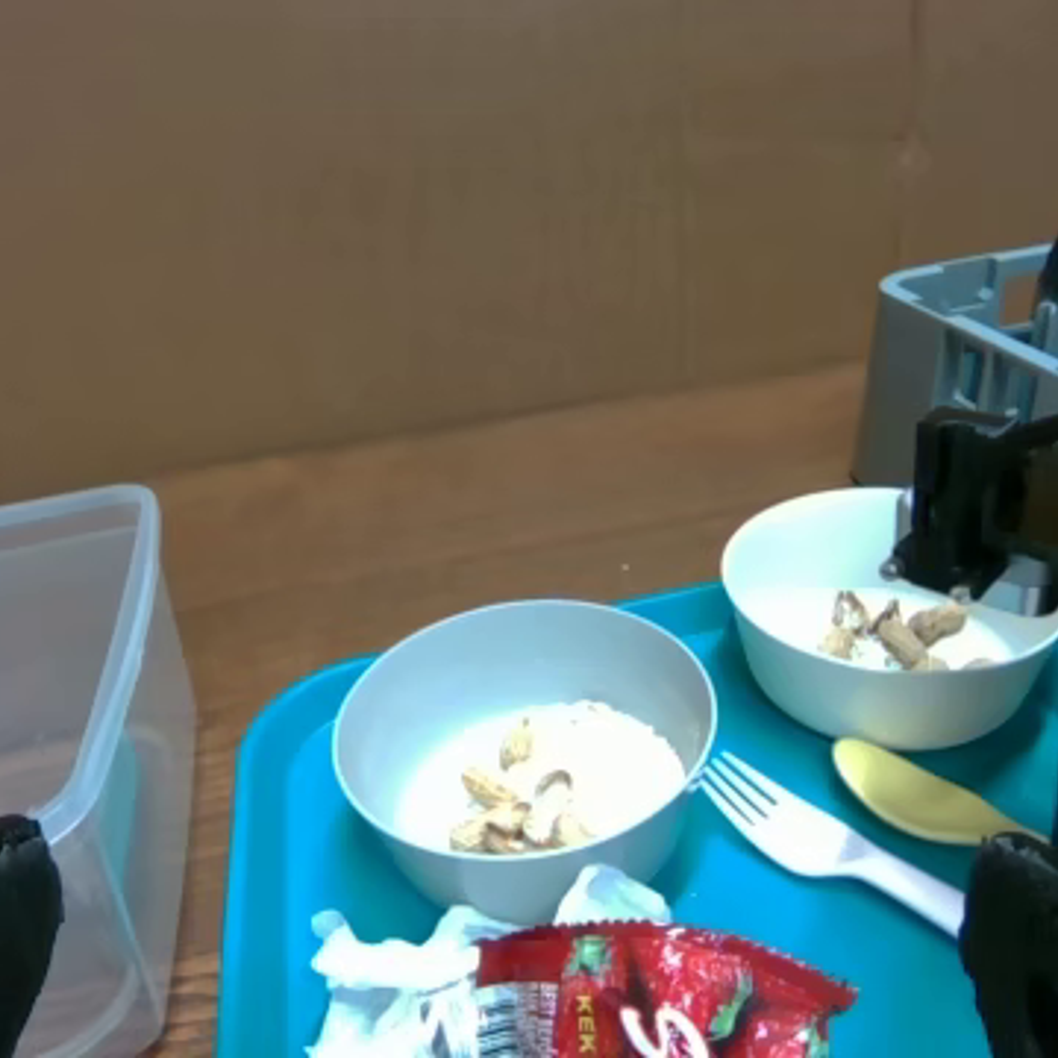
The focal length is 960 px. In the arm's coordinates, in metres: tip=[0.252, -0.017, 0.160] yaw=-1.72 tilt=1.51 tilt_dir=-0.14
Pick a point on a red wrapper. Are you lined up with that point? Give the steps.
Red wrapper: pixel (612, 988)
Spot straight below the gripper: below the image
Error right in the image ~ 0.011 m
Error up in the image ~ 0.056 m
Image right, in the arm's axes = (cos(yaw), sin(yaw)) = (cos(-1.72), sin(-1.72)) = (-0.149, -0.989)
Image up, in the arm's axes = (-sin(yaw), cos(yaw)) = (0.989, -0.149)
Move = error right * image right + error up * image up = 0.011 * (-0.149, -0.989) + 0.056 * (0.989, -0.149) = (0.054, -0.019) m
Target = tip + move = (0.252, -0.017) + (0.054, -0.019) = (0.306, -0.036) m
Length of the move = sqrt(0.054**2 + (-0.019)**2) = 0.057 m
Lined up (within 0.02 m)? 0.057 >= 0.02, so no
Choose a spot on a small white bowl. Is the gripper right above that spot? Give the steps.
Small white bowl: pixel (515, 656)
Spot straight below the gripper: below the image
Error right in the image ~ -0.014 m
Error up in the image ~ 0.221 m
Image right, in the arm's axes = (cos(yaw), sin(yaw)) = (cos(-1.72), sin(-1.72)) = (-0.149, -0.989)
Image up, in the arm's axes = (-sin(yaw), cos(yaw)) = (0.989, -0.149)
Move = error right * image right + error up * image up = -0.014 * (-0.149, -0.989) + 0.221 * (0.989, -0.149) = (0.221, -0.019) m
Target = tip + move = (0.252, -0.017) + (0.221, -0.019) = (0.473, -0.036) m
Length of the move = sqrt(0.221**2 + (-0.019)**2) = 0.222 m
Lined up (within 0.02 m)? 0.222 >= 0.02, so no
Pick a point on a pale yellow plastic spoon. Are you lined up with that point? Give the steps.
Pale yellow plastic spoon: pixel (912, 797)
Spot straight below the gripper: below the image
Error right in the image ~ 0.112 m
Error up in the image ~ 0.158 m
Image right, in the arm's axes = (cos(yaw), sin(yaw)) = (cos(-1.72), sin(-1.72)) = (-0.149, -0.989)
Image up, in the arm's axes = (-sin(yaw), cos(yaw)) = (0.989, -0.149)
Move = error right * image right + error up * image up = 0.112 * (-0.149, -0.989) + 0.158 * (0.989, -0.149) = (0.140, -0.134) m
Target = tip + move = (0.252, -0.017) + (0.140, -0.134) = (0.392, -0.151) m
Length of the move = sqrt(0.140**2 + (-0.134)**2) = 0.194 m
Lined up (within 0.02 m)? 0.194 >= 0.02, so no
